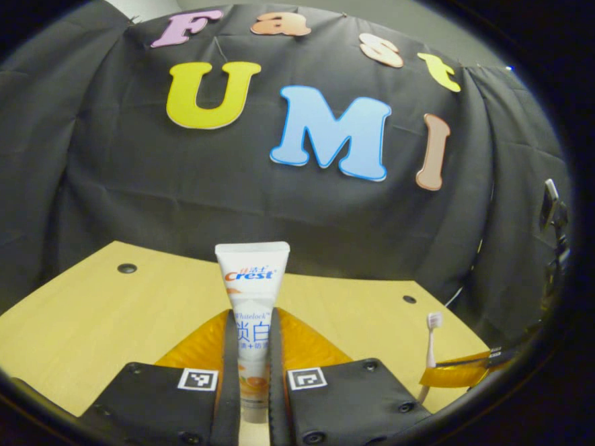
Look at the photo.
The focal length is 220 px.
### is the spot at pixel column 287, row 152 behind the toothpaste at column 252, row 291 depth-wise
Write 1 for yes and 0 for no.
1

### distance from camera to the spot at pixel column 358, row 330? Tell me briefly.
The distance between the lens and the spot at pixel column 358, row 330 is 490mm.

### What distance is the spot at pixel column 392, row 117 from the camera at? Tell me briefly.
The estimated depth of the spot at pixel column 392, row 117 from the camera is 636mm.

